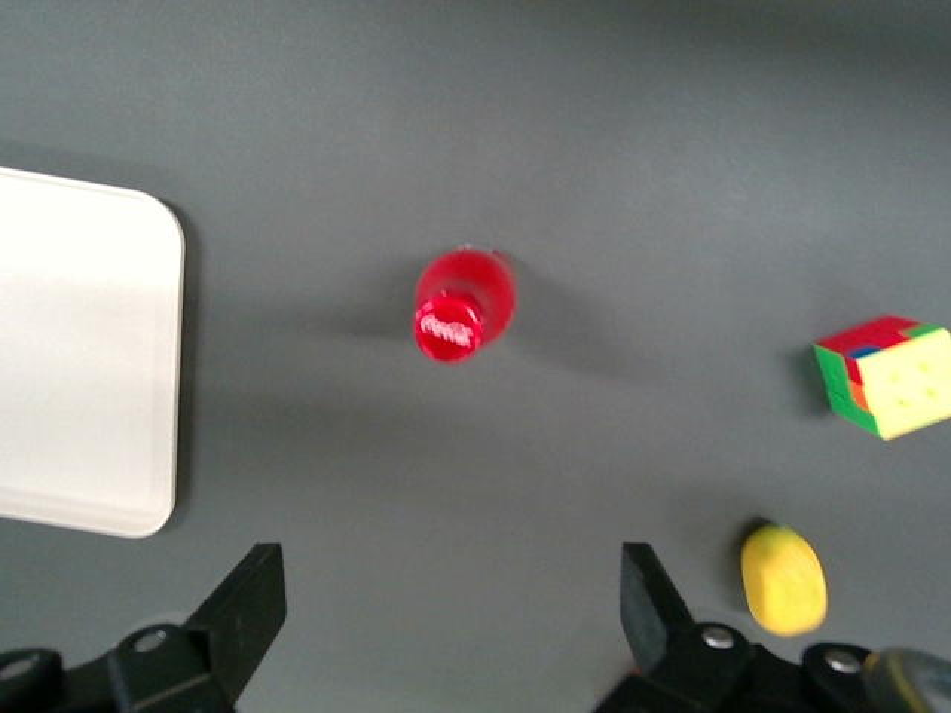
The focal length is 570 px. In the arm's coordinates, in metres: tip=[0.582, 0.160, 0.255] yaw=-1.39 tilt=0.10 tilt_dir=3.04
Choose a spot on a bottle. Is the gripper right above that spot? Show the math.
Bottle: at (467, 285)
Spot straight below the gripper: (480, 349)
Gap right in the picture ~ 0.001 m
Gap up in the picture ~ 0.061 m
Picture right, in the arm's axes = (cos(yaw), sin(yaw)) = (cos(-1.39), sin(-1.39)) = (0.180, -0.984)
Picture up, in the arm's axes = (-sin(yaw), cos(yaw)) = (0.984, 0.180)
Move = gap right * picture right + gap up * picture up = 0.001 * (0.180, -0.984) + 0.061 * (0.984, 0.180) = (0.060, 0.010) m
Goal = tip + move = (0.582, 0.160) + (0.060, 0.010) = (0.642, 0.170) m
Length of the move = sqrt(0.060**2 + 0.010**2) = 0.061 m
Lined up (within 0.02 m)? 0.061 >= 0.02, so no
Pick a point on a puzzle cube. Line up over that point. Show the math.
Puzzle cube: at (886, 367)
Spot straight below the gripper: (480, 349)
Gap right in the picture ~ 0.261 m
Gap up in the picture ~ -0.005 m
Picture right, in the arm's axes = (cos(yaw), sin(yaw)) = (cos(-1.39), sin(-1.39)) = (0.180, -0.984)
Picture up, in the arm's axes = (-sin(yaw), cos(yaw)) = (0.984, 0.180)
Move = gap right * picture right + gap up * picture up = 0.261 * (0.180, -0.984) + (-0.005) * (0.984, 0.180) = (0.042, -0.258) m
Goal = tip + move = (0.582, 0.160) + (0.042, -0.258) = (0.624, -0.098) m
Length of the move = sqrt(0.042**2 + (-0.258)**2) = 0.261 m
Already lined up (within 0.02 m)? 0.261 >= 0.02, so no
